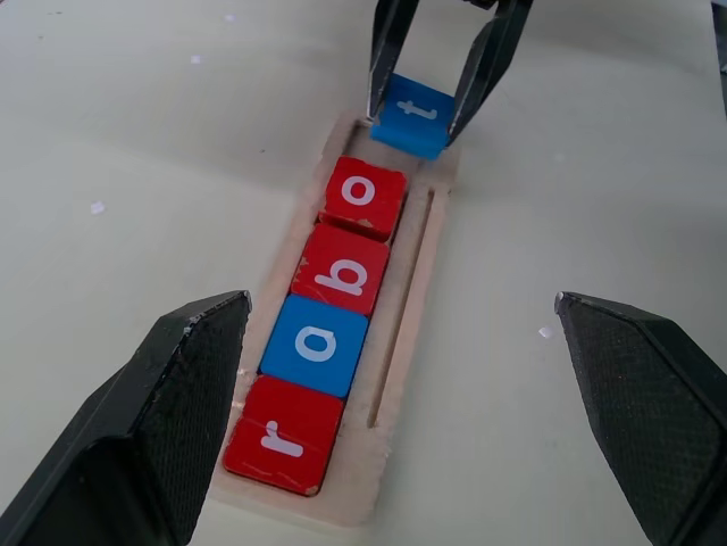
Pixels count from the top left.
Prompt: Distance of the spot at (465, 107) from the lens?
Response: 17.7 cm.

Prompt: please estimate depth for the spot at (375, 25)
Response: The camera is 17.4 cm from the spot at (375, 25).

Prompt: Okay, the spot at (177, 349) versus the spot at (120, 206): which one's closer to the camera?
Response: The spot at (177, 349) is nearer the lens.

